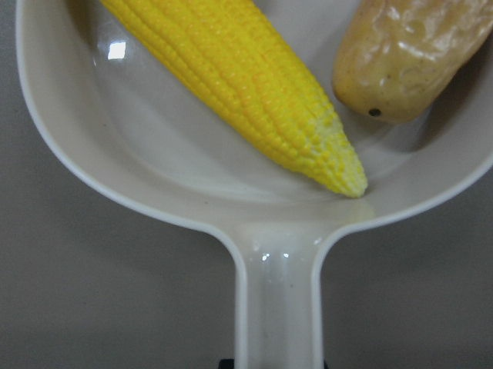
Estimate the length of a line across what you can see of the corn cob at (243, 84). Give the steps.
Actual size: about 4.5 cm
Endpoints: (216, 112), (284, 42)
Size in the image = sqrt((284 - 216)^2 + (112 - 42)^2) = 98 px
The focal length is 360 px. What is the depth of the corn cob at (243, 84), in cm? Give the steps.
Depth = focal length * actual size / size in the image = 360 * 4.5 / 98 = 16.5 cm
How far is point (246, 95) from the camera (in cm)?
16.2
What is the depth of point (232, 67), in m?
0.16
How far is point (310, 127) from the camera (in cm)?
16.3
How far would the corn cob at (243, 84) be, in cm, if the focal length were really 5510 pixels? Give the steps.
Depth = focal length * actual size / size in the image = 5510 * 4.5 / 98 = 253.0 cm
